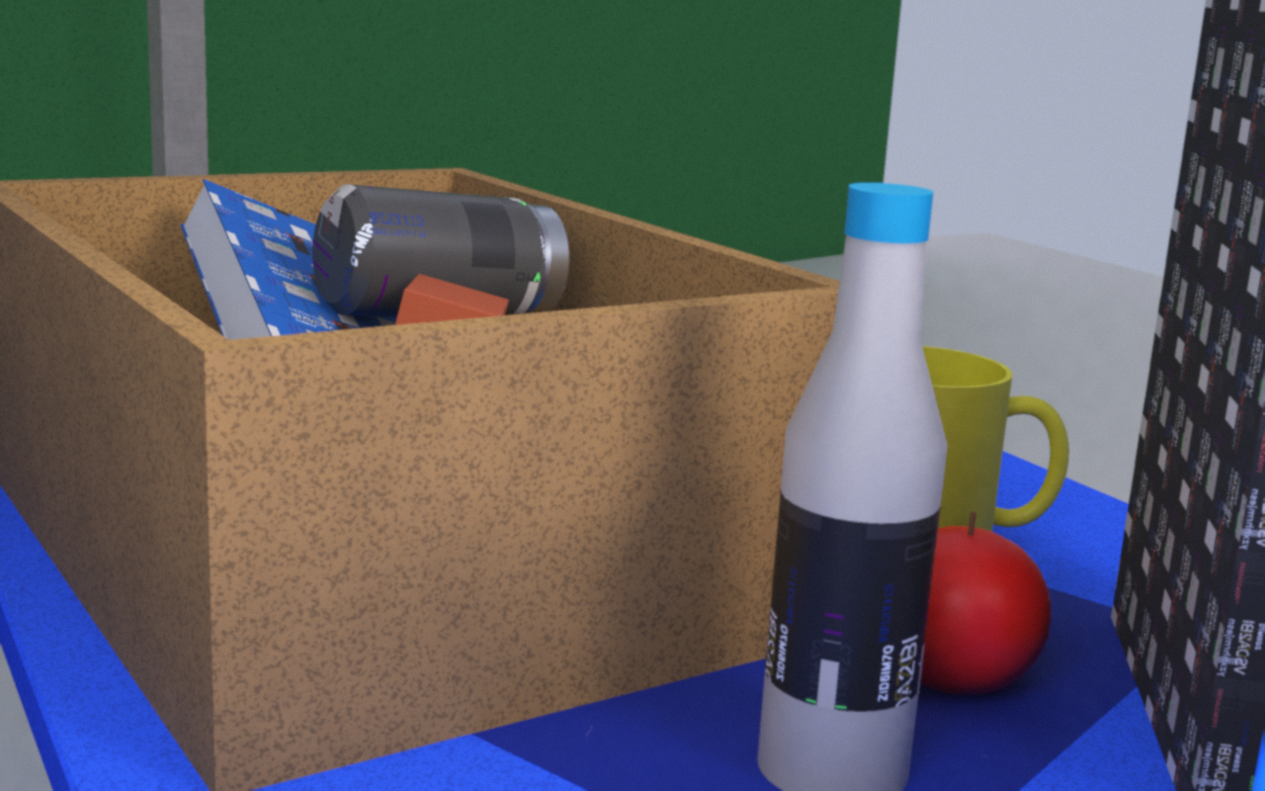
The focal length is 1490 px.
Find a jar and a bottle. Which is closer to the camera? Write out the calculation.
Jar: pixel (438, 245), depth ~ 73.8 cm
Bottle: pixel (858, 521), depth ~ 53.6 cm
Compare the depths: 53.6 < 73.8
Closer: bottle
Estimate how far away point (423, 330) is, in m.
0.547
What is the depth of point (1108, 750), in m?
0.621
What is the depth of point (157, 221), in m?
0.869
